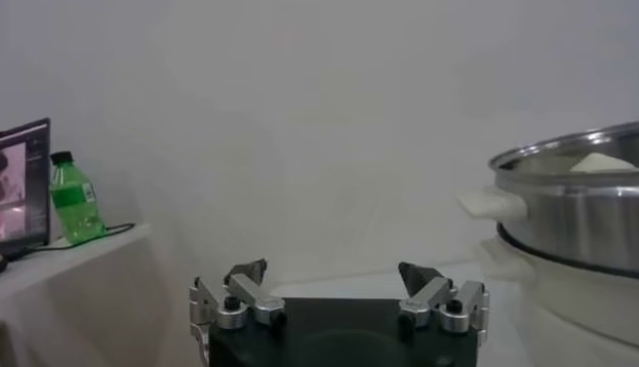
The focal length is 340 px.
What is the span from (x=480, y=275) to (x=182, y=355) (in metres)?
0.772

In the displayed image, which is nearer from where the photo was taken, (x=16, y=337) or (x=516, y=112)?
(x=516, y=112)

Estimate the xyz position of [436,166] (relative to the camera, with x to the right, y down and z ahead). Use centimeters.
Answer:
(21.8, -3.2, 62.8)

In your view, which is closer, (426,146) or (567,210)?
(567,210)

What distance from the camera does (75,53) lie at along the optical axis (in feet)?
2.586

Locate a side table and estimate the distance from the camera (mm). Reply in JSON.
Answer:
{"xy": [63, 260], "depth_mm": 500}

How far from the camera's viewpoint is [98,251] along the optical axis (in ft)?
1.803

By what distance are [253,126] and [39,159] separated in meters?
0.432

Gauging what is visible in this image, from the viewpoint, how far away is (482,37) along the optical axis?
0.569 metres

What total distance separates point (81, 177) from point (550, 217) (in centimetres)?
70.3

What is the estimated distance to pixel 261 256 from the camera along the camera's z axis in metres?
0.762

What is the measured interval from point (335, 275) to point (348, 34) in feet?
1.582

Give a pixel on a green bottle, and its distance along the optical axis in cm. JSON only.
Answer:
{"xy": [76, 199], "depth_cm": 59.1}

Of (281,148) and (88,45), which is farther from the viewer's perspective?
(88,45)

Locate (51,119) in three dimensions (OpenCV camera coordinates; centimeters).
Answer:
(-67.3, -16.1, 84.2)

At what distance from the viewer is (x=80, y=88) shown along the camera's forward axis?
803 mm

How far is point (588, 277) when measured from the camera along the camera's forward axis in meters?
0.248

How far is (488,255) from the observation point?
34.5 centimetres

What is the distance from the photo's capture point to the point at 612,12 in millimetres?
510
